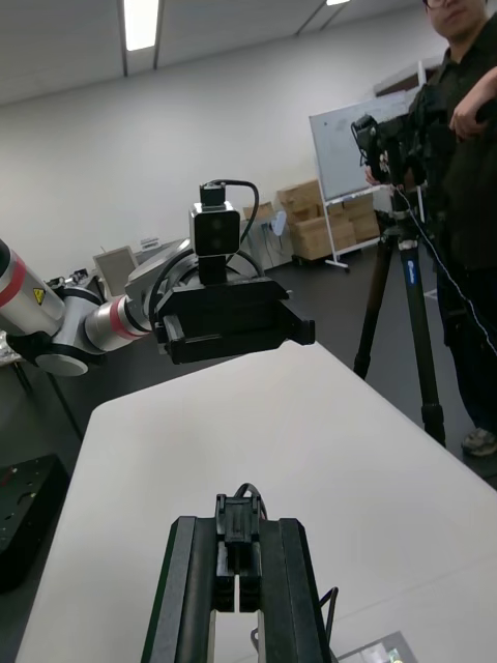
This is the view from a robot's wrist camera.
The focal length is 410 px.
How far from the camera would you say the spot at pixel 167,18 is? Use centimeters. About 375.8 centimeters.
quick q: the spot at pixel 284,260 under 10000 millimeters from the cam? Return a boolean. True
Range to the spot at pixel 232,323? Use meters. Close to 0.359 meters.
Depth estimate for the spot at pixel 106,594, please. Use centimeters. I'd say 60.4 centimeters.
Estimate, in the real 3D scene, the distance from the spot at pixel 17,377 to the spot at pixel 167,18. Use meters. Roughly 3.718 meters in a straight line.
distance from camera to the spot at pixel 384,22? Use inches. It's 194.7 inches away.
